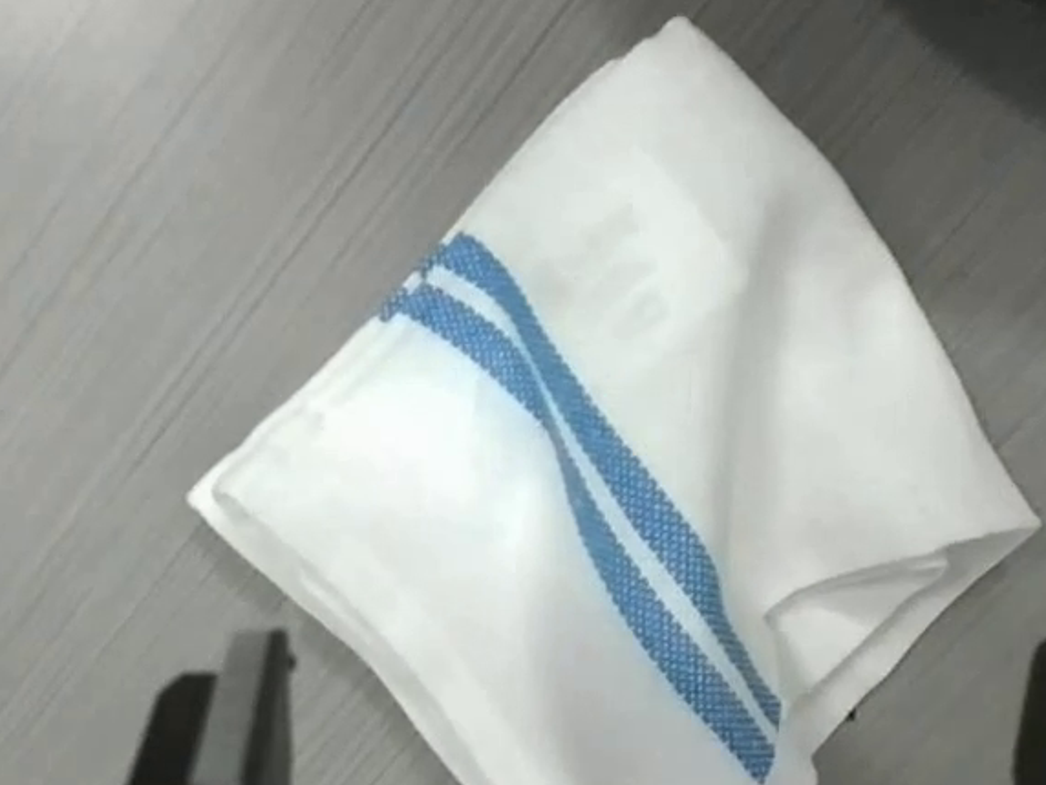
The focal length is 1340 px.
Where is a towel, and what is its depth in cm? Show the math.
Position in the image: (622, 489)
Opposite edges: (416, 728), (896, 269)
Span in the image = √((896 − 416)² + (728 − 269)²) = 664 px
True span ≈ 16.6 cm
Distance from the camera = focal length × true span ÷ span in the image = 1340 × 16.6 ÷ 664 = 33.5 cm
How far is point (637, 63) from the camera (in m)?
0.291
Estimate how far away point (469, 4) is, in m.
0.313
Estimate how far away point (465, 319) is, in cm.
32.1
